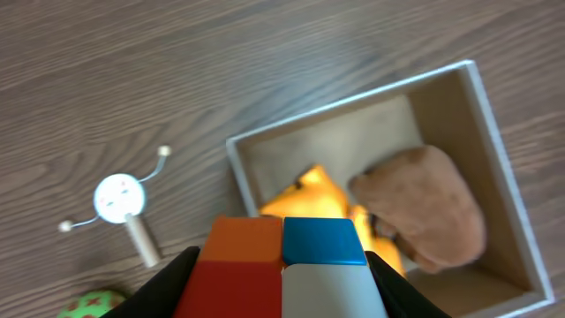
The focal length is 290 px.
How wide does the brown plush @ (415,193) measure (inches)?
That'd be about 3.2 in.

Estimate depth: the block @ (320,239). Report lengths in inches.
About 3.4 in.

